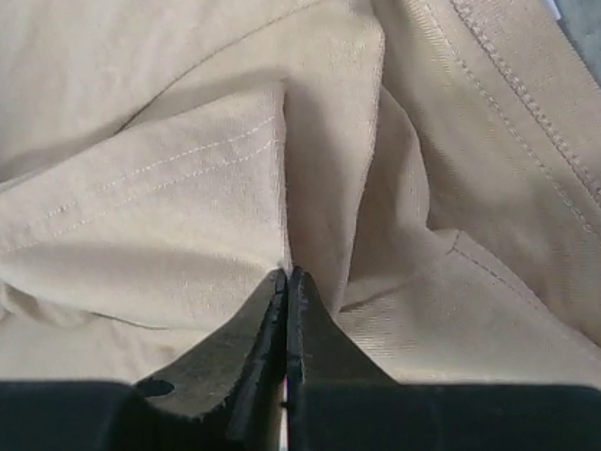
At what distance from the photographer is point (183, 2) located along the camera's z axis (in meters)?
0.177

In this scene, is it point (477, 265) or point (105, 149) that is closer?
point (477, 265)

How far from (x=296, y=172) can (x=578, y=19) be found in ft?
0.269

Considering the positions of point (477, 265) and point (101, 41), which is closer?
point (477, 265)

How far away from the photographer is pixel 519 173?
15.4 cm

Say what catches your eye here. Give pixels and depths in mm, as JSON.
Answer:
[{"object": "tan t-shirt", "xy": [199, 160], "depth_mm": 170}, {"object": "collar", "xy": [529, 88], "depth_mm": 146}]

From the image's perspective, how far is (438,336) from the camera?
0.153 meters

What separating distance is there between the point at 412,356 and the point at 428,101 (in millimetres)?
72

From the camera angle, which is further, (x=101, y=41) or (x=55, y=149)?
(x=55, y=149)

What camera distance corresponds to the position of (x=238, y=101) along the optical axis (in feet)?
0.537

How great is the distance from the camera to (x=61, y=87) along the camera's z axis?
21.7cm

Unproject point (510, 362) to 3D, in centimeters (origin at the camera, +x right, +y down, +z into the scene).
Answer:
(5.5, 3.6, 14.8)

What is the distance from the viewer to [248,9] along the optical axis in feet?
0.544

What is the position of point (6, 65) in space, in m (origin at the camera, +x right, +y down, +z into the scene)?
(-0.122, -0.066, 0.234)

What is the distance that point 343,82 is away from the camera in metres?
0.154

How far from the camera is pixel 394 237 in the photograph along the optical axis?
0.510 ft

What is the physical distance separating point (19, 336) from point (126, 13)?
0.193 meters
